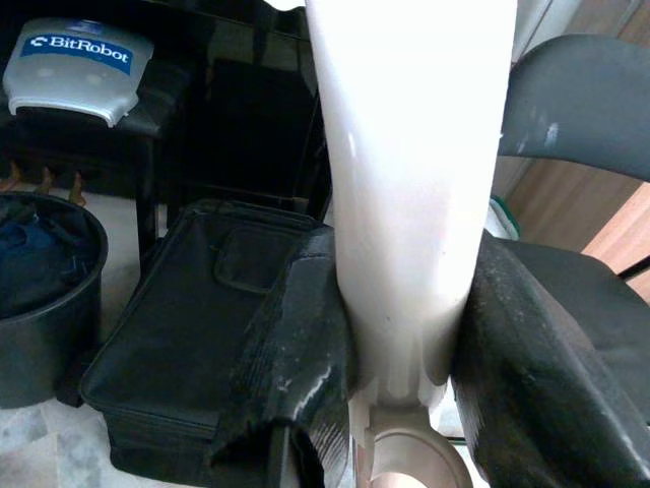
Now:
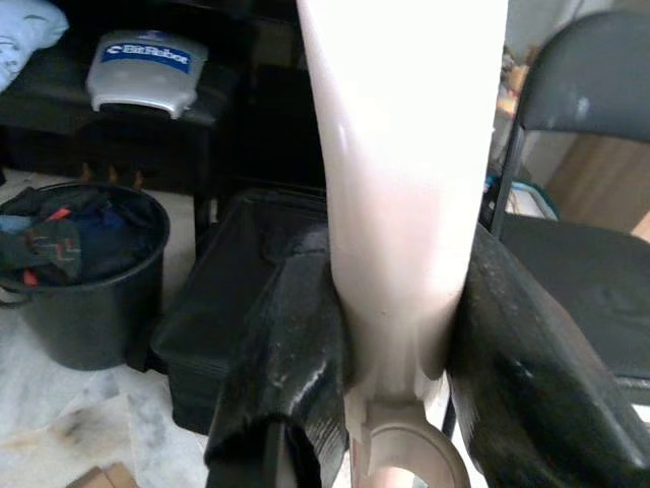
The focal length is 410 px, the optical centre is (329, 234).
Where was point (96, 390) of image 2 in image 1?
[19, 431]
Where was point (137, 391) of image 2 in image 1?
[69, 430]
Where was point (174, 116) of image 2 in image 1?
[111, 124]
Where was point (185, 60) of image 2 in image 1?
[125, 58]
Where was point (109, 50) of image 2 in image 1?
[32, 42]
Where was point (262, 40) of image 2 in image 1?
[216, 37]
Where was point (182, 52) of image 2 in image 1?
[121, 48]
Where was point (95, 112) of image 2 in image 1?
[13, 115]
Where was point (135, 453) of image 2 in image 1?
out of view
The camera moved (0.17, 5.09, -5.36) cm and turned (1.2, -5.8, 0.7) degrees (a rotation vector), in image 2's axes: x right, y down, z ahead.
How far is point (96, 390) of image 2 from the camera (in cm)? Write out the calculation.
Same point in image 1: (19, 431)
Lens distortion: small
With the camera's turn undone = (19, 431) rotated by (-1.2, 5.8, -0.7) degrees = (79, 431)
Parallax in y = 431 − 390 = 41 px
Pixels from centre = 431 − 234 = 197 px
Depth = (focal length × move down − pixels from centre × move ahead) / parallax = (410 × 5.09 − 197 × (-5.36)) / 41 = (2086.9 − (-1055.92)) / 41 = 3142.82 / 41 = 76.7 cm
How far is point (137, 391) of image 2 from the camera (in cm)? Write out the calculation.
Same point in image 1: (69, 430)
Lens distortion: small
With the camera's turn undone = (69, 430) rotated by (-1.2, 5.8, -0.7) degrees = (124, 432)
Parallax in y = 432 − 391 = 41 px
Pixels from centre = 432 − 234 = 198 px
Depth = (focal length × move down − pixels from centre × move ahead) / parallax = (410 × 5.09 − 198 × (-5.36)) / 41 = (2086.9 − (-1061.28)) / 41 = 3148.18 / 41 = 76.8 cm
